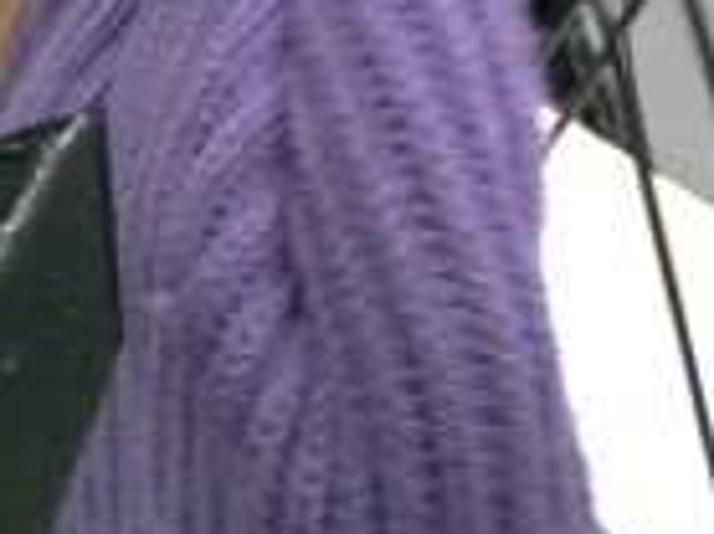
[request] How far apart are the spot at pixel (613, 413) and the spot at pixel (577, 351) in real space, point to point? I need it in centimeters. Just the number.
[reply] 3.1
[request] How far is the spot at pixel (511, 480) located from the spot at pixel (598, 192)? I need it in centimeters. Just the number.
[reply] 36.6
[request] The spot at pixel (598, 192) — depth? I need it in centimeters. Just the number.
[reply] 47.5
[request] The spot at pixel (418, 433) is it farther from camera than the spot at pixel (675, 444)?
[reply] no
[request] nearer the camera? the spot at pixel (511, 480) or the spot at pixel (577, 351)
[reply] spot at pixel (511, 480)
